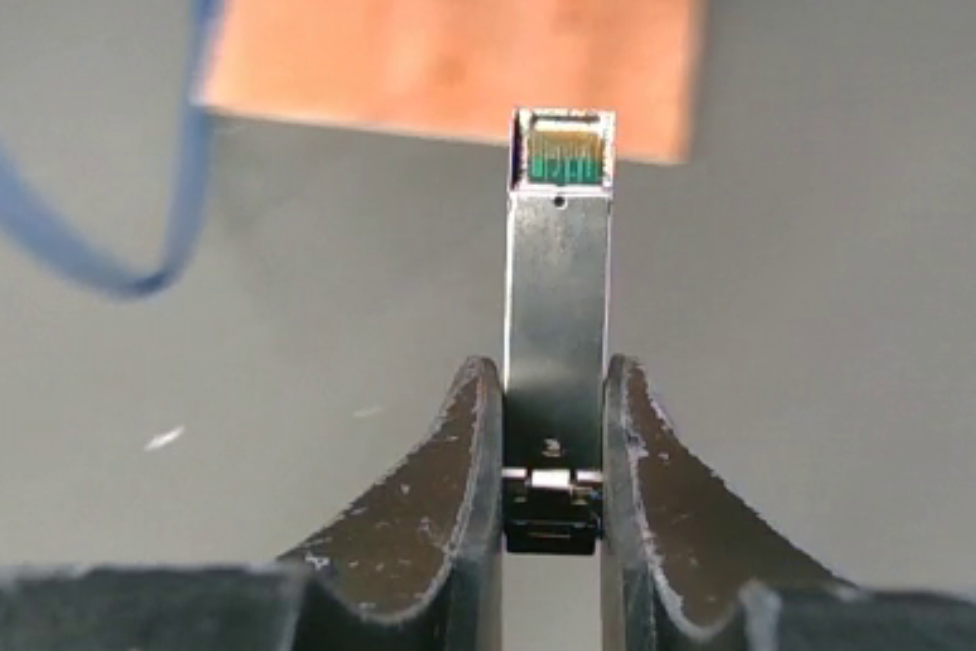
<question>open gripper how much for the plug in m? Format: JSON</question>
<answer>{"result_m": 0.013}</answer>
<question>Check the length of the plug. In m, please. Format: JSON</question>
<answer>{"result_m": 0.058}</answer>
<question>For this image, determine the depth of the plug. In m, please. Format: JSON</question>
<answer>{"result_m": 0.131}</answer>
